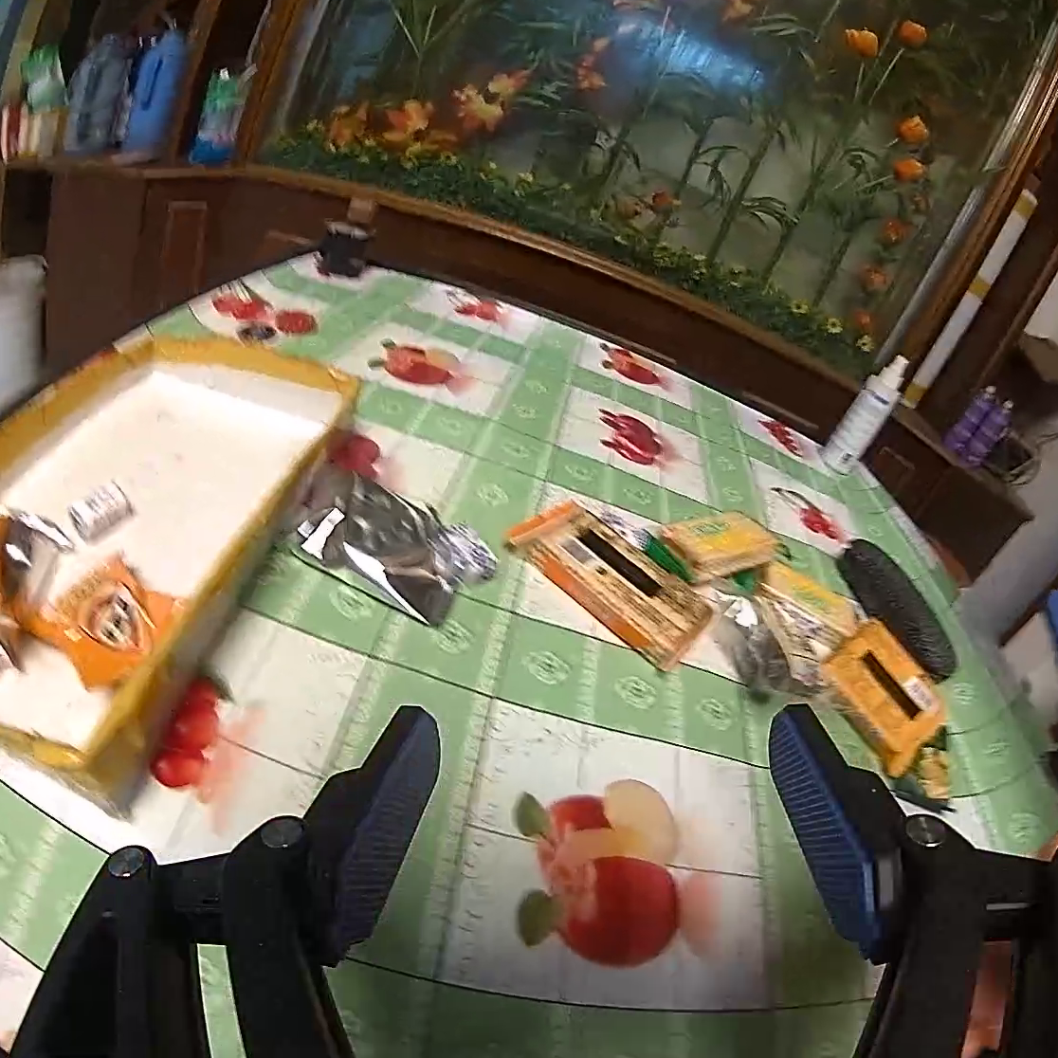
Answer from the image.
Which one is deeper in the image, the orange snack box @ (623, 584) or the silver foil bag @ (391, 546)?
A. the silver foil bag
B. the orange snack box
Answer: B.
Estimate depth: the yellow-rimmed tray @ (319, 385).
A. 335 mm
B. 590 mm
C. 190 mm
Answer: A.
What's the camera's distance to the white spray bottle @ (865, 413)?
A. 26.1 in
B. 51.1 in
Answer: A.
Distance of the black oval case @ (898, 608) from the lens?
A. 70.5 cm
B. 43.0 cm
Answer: B.
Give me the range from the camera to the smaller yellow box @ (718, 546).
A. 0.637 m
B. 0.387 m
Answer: B.
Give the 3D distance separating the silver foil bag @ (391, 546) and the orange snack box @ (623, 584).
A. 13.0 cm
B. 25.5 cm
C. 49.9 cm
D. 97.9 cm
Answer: A.
